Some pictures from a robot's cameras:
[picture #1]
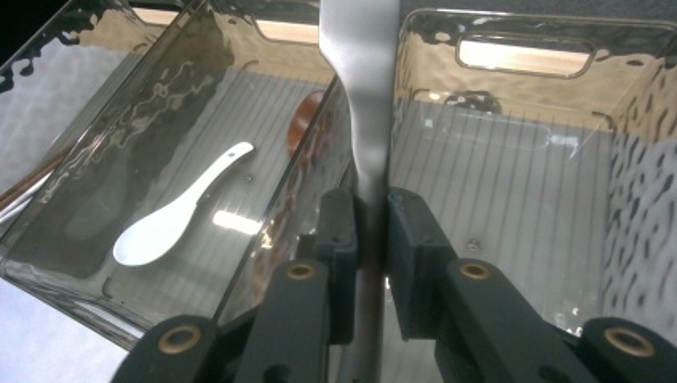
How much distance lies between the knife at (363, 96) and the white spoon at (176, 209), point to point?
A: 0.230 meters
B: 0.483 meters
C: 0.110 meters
A

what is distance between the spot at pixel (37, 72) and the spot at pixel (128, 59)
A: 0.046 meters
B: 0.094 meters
B

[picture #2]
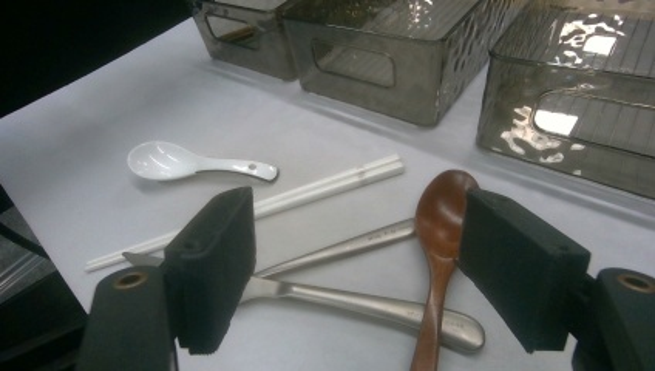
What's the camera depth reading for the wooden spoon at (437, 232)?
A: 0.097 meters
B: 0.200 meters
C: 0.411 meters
B

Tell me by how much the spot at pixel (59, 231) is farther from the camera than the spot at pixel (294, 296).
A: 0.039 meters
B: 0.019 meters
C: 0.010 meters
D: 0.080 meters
D

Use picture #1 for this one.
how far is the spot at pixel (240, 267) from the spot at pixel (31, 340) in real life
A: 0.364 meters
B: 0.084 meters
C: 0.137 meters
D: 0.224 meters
D

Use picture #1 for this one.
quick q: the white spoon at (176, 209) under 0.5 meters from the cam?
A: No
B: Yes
B

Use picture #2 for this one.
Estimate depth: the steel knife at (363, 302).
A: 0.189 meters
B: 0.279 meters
A

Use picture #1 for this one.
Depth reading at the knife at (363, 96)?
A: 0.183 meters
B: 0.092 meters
B

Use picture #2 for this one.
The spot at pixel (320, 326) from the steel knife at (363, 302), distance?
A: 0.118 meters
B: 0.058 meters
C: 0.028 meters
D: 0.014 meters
C

